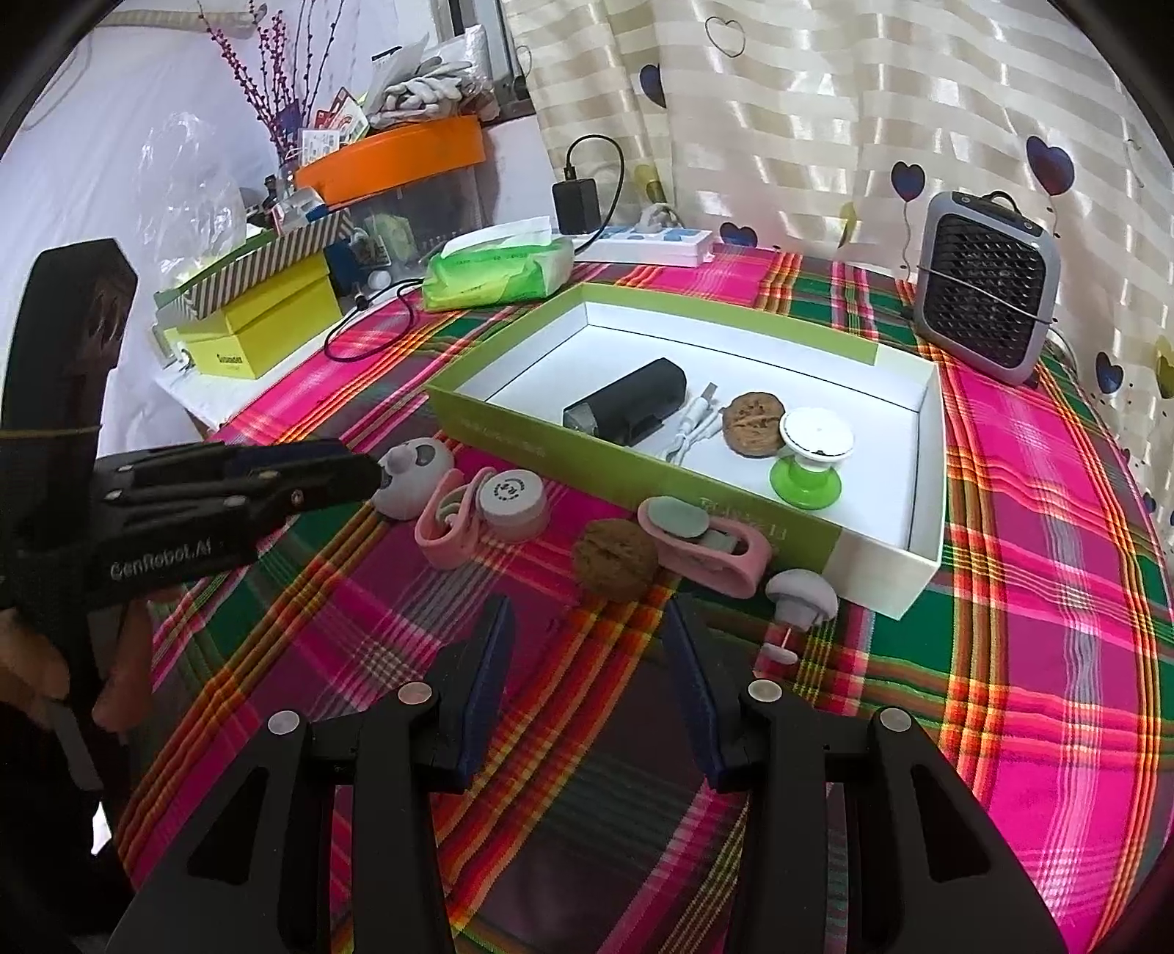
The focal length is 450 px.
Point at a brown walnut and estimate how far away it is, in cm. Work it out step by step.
Pixel: (615, 560)
Opposite edges: (572, 551), (658, 567)
Size in the image = √((658 - 572)² + (567 - 551)²) = 87 px
Physical size ≈ 3.0 cm
Depth = focal length · physical size / size in the image = 450 · 3.0 / 87 = 15.5 cm
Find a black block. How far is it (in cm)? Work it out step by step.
Pixel: (632, 402)
Opposite edges: (614, 381), (644, 438)
Size in the image = √((644 - 614)² + (438 - 381)²) = 64 px
Physical size ≈ 3.1 cm
Depth = focal length · physical size / size in the image = 450 · 3.1 / 64 = 21.8 cm
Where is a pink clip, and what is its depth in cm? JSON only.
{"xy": [450, 527], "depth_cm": 18.6}
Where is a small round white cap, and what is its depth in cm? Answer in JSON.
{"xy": [512, 501], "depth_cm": 17.6}
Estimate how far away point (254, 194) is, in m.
0.676
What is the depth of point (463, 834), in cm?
10.5
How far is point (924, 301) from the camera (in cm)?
25.1
